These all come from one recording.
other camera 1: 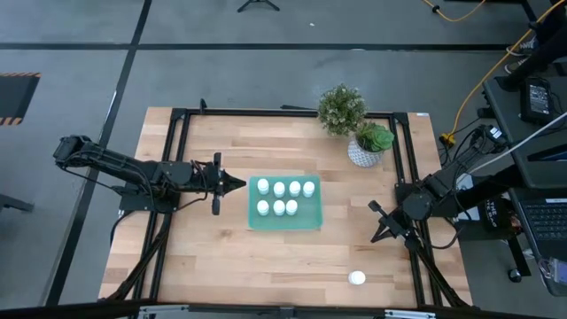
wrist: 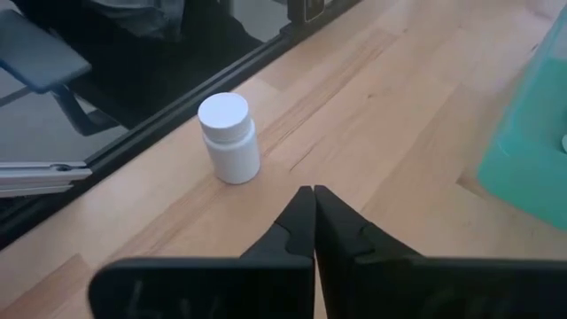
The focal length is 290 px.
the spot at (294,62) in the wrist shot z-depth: 340 millimeters
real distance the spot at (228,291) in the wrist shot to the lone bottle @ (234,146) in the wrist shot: 172 millimeters
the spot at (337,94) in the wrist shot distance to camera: 305 millimeters
